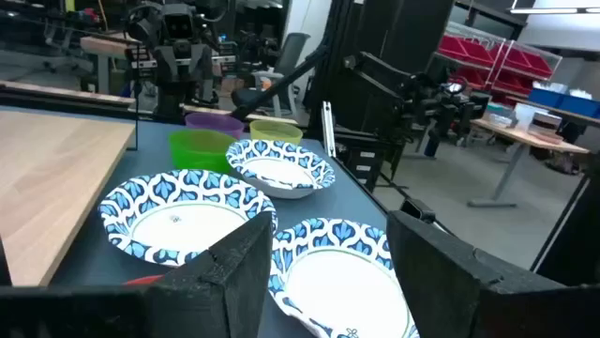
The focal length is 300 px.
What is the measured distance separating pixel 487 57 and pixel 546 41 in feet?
3.080

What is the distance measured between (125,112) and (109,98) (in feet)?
0.358

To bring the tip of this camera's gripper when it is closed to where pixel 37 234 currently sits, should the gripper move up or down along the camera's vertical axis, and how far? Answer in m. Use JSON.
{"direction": "down", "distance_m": 0.032}

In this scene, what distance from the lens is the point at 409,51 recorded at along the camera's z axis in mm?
2889

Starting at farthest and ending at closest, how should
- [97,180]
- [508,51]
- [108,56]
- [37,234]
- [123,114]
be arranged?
[508,51], [108,56], [123,114], [97,180], [37,234]

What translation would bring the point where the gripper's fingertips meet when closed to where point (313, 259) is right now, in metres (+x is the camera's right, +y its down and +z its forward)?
(0.003, 0.085, 0.254)

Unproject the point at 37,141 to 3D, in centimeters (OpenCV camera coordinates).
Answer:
(-34.8, -4.0, 39.3)

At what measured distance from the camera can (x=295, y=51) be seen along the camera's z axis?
8.382ft

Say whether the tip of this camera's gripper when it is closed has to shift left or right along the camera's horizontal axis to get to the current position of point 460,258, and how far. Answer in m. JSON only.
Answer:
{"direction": "right", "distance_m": 0.026}

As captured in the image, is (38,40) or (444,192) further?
(38,40)

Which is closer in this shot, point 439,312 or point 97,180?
point 439,312

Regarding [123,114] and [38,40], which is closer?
[123,114]

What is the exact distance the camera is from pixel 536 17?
439.0 centimetres

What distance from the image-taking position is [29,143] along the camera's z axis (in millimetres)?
383

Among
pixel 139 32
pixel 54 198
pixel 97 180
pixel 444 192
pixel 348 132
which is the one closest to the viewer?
pixel 54 198

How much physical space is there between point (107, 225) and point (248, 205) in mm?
174

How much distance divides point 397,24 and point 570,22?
285.6 centimetres

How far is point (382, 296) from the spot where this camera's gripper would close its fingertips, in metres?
0.272

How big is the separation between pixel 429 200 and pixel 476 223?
422 mm

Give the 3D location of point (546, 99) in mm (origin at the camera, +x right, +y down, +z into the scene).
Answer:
(2734, -821, 3371)

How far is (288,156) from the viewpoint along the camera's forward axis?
1.918 ft

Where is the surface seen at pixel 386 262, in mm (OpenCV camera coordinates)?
(104, 111, 374)

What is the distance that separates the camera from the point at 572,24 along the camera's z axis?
3.962 metres

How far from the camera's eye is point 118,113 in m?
0.664

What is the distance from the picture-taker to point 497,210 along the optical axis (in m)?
2.906

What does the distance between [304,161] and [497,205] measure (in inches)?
123.89

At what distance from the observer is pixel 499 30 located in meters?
4.898
